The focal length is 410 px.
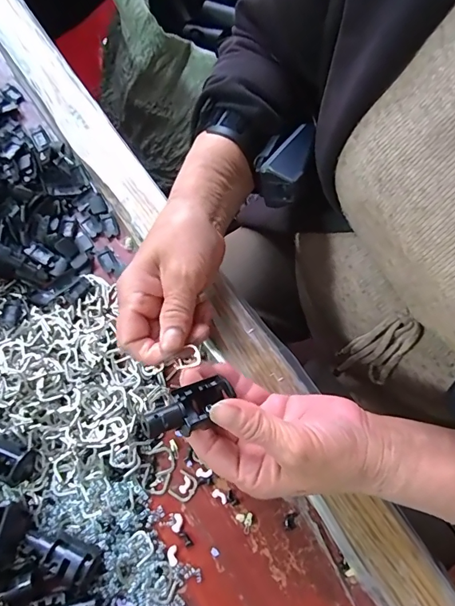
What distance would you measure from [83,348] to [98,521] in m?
0.13

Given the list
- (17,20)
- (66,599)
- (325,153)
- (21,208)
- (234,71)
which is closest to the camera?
(325,153)

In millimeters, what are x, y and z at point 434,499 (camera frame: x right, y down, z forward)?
(113, 108, 224)

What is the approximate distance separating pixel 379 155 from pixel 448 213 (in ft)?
0.14

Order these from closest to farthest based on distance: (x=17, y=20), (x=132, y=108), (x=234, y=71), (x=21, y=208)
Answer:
(x=234, y=71) → (x=21, y=208) → (x=17, y=20) → (x=132, y=108)

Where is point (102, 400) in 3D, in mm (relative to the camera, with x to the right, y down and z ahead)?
(-94, 74, 308)

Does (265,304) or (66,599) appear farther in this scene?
(265,304)

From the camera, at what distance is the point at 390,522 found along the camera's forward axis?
0.27m

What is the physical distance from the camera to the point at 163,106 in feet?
1.79

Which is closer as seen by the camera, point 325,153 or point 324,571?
point 325,153

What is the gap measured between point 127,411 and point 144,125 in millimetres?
397

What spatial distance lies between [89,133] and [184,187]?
163 mm

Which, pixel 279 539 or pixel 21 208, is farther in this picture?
pixel 21 208

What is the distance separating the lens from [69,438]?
297 mm

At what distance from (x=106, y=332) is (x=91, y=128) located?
19.6 cm

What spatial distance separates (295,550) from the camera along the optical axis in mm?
280

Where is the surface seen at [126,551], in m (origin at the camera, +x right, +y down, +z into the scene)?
(-0.069, 0.170, 0.274)

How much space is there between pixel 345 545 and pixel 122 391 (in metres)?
0.19

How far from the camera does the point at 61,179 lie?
378mm

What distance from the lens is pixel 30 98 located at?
0.41m

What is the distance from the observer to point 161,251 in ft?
0.84

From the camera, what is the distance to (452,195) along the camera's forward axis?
0.19 meters

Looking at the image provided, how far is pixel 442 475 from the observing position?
225 millimetres
